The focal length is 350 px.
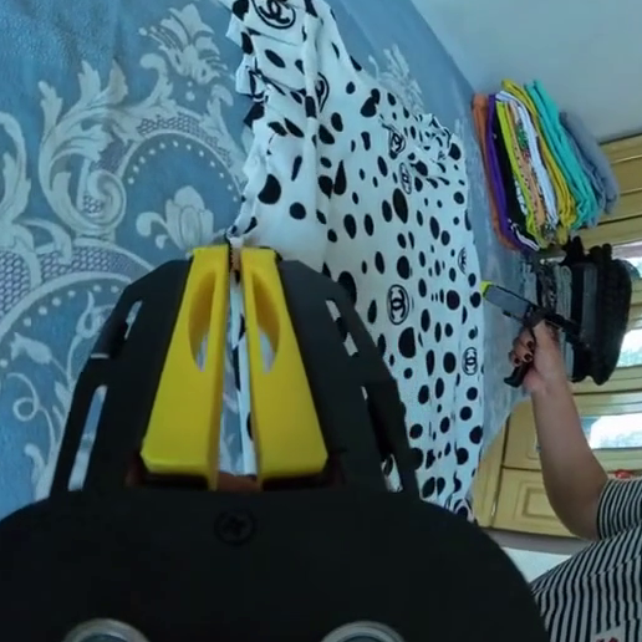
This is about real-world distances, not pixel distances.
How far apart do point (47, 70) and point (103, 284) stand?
0.174m

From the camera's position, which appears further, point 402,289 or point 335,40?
point 402,289

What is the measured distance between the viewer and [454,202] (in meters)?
0.731

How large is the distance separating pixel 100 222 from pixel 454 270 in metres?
0.704

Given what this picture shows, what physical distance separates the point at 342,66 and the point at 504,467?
2.742m

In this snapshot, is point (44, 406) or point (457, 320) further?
point (457, 320)

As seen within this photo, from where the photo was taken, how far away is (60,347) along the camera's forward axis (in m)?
0.187

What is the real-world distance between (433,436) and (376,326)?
0.303 meters

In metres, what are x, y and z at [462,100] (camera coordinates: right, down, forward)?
(0.600, -0.813, 1.155)

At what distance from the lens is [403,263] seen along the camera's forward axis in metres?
0.554

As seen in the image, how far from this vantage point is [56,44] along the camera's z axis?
0.155 meters

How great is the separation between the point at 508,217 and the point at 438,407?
0.901 metres

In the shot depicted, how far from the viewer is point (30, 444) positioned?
168mm

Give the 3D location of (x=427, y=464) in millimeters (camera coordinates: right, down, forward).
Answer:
(204, 266, 627)

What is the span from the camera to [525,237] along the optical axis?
128.9cm

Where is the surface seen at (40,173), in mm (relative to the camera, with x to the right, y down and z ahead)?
(-185, -96, 167)

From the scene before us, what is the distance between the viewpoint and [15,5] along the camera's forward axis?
118mm

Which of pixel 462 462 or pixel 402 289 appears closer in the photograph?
pixel 402 289

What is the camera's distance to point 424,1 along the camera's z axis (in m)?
0.893

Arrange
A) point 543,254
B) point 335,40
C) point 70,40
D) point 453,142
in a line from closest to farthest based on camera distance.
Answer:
point 70,40, point 335,40, point 453,142, point 543,254

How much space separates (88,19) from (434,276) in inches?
25.69

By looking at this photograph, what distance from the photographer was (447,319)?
2.304ft

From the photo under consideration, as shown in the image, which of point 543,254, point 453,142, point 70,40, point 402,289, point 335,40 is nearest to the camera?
point 70,40
